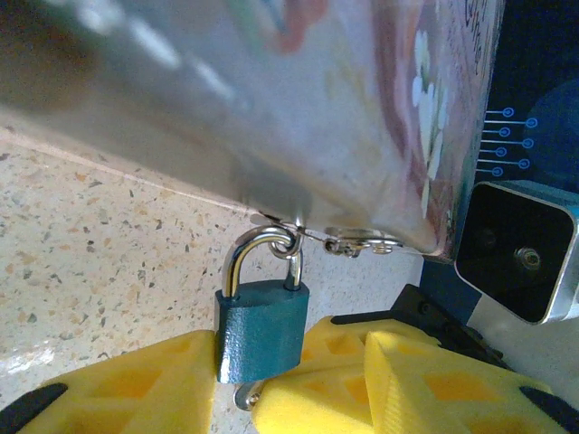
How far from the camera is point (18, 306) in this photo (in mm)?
88

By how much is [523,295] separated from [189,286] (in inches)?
4.79

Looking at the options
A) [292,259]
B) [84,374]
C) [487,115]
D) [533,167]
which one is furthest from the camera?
[487,115]

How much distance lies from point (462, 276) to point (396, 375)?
96 mm

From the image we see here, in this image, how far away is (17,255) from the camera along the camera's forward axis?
86 millimetres

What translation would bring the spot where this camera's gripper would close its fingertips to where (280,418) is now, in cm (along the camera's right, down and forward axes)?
(-0.4, 2.2, 0.5)

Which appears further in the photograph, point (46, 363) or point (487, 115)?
point (487, 115)

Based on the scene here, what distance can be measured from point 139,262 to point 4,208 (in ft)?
0.140

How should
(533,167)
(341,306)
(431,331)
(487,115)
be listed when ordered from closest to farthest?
(431,331) → (341,306) → (533,167) → (487,115)

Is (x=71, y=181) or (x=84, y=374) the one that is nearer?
(x=84, y=374)

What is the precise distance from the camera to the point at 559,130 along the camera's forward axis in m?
0.599

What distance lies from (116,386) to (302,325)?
0.047m

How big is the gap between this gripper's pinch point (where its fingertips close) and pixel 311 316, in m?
0.158

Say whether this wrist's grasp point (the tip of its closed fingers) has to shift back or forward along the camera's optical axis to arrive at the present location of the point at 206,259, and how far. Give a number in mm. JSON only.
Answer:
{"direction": "forward", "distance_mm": 51}

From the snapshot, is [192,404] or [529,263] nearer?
[192,404]

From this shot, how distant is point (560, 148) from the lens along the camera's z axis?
23.48 inches

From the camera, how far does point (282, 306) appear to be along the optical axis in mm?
90

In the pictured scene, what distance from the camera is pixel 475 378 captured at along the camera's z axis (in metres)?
0.066

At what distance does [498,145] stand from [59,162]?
719 millimetres

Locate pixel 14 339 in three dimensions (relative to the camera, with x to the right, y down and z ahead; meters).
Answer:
(-0.070, 0.031, 0.089)

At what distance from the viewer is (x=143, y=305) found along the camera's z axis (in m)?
0.121

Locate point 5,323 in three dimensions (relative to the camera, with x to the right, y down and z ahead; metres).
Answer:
(-0.070, 0.026, 0.086)

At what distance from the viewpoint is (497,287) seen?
0.427 ft

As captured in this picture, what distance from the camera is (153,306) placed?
12.5cm

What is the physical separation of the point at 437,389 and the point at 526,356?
0.091 metres

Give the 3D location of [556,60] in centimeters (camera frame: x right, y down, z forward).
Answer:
(46.7, -27.3, 60.8)

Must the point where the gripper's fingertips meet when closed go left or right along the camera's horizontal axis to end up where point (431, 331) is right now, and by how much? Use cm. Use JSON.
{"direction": "right", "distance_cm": 5.6}
